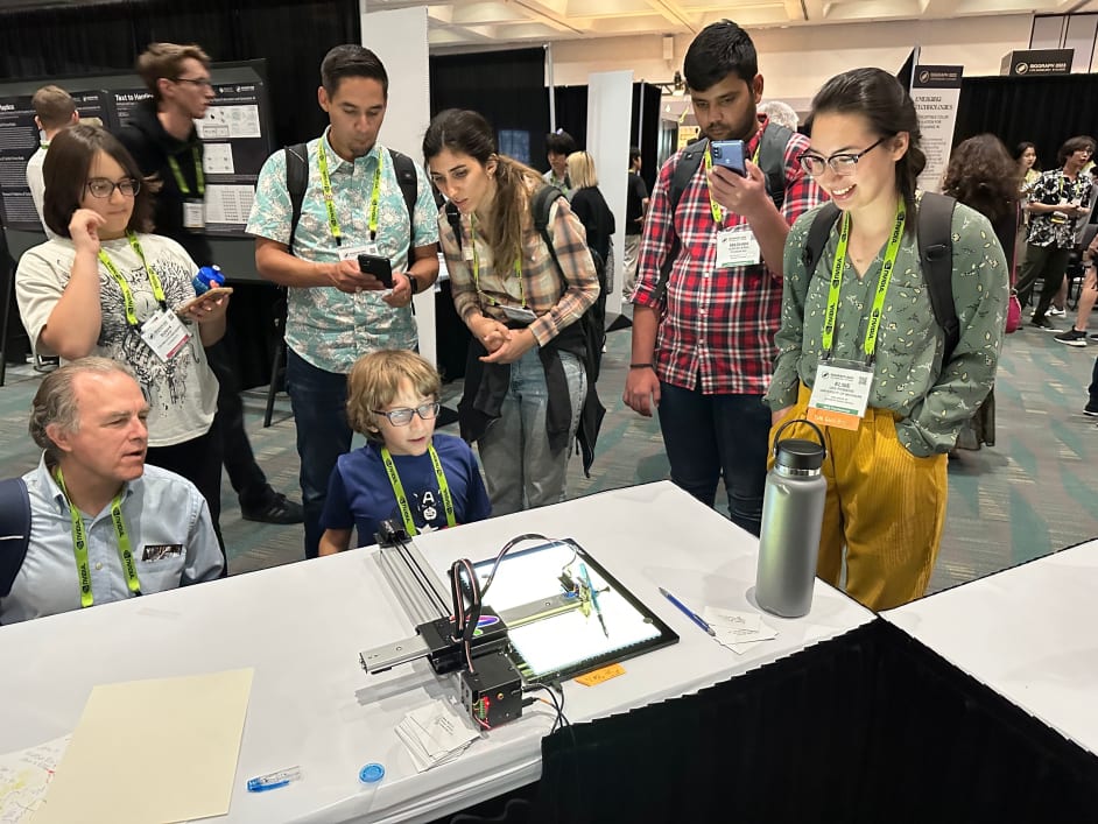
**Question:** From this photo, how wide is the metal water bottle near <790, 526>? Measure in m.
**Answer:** 0.09 metres, roughly.

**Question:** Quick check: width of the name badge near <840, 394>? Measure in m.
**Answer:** That'd be about 0.11 metres.

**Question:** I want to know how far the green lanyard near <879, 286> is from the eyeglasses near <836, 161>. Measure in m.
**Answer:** That's roughly 0.24 metres.

